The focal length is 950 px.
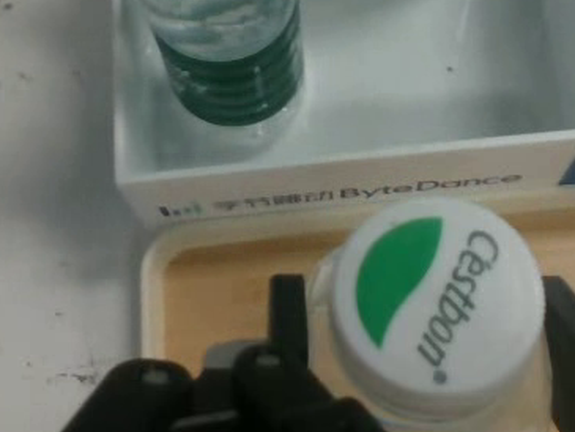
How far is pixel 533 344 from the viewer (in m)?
0.154

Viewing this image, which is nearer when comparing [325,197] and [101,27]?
[325,197]

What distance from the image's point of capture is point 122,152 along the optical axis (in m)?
0.364

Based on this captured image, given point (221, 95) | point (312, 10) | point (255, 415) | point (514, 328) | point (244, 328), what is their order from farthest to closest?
1. point (312, 10)
2. point (244, 328)
3. point (221, 95)
4. point (514, 328)
5. point (255, 415)

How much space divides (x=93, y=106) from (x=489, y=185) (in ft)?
0.626

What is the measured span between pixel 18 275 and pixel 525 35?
26.0 centimetres

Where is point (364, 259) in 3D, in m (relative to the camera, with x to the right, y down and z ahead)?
(0.013, 0.007, 0.164)

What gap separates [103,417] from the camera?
0.401ft

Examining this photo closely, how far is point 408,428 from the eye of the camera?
0.526ft

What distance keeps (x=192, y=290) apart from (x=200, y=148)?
6.7cm

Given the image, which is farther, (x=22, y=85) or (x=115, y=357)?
(x=22, y=85)

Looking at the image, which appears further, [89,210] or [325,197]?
[89,210]

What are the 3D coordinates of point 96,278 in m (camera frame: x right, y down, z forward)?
(-0.086, 0.028, 0.432)

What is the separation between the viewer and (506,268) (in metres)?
0.160

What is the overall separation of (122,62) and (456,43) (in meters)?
0.164

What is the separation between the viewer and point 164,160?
1.453 feet

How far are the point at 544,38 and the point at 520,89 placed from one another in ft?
0.091

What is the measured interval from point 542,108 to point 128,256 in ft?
0.657

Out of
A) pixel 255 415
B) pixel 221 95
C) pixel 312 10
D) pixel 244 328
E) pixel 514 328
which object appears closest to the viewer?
pixel 255 415

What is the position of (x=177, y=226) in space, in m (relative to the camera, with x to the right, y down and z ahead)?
(-0.048, 0.005, 0.415)

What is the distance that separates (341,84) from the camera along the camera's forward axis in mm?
448

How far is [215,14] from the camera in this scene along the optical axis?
32.9 cm

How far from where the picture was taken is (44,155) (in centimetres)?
45.1
